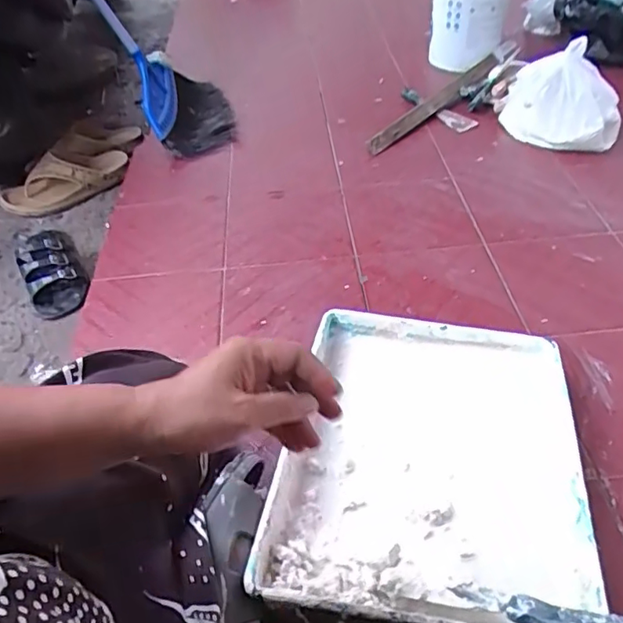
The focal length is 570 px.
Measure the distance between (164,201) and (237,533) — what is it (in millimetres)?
663

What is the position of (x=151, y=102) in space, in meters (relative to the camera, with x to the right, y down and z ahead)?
(-0.310, -0.405, 1.107)

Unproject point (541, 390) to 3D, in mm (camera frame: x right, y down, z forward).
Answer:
(254, 87, 617)

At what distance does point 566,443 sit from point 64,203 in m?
0.912

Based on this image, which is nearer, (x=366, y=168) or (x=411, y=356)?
(x=411, y=356)

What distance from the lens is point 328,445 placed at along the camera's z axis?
1.953ft

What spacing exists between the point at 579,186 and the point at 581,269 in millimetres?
232

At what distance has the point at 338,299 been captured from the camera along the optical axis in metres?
0.810

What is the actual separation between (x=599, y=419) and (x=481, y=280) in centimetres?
24.8

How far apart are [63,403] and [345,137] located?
1.060m

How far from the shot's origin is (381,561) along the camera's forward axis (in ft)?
1.623

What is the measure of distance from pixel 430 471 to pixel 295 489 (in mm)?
139

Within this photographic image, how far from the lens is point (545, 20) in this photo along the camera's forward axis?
4.905 feet

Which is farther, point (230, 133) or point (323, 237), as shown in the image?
point (230, 133)

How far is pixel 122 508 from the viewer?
453 mm

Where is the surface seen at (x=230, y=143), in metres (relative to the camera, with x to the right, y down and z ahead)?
(-0.158, -0.330, 1.115)

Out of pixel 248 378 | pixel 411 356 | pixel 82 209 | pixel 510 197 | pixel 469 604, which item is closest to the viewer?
pixel 248 378

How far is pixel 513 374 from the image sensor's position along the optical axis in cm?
64.1

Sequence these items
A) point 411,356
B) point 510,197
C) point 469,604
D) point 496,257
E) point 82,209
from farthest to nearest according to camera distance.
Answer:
point 82,209, point 510,197, point 496,257, point 411,356, point 469,604

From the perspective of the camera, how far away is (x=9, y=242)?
0.961m

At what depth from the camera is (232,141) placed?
1.126 m

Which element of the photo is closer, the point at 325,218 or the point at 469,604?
the point at 469,604

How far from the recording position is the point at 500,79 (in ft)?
3.954
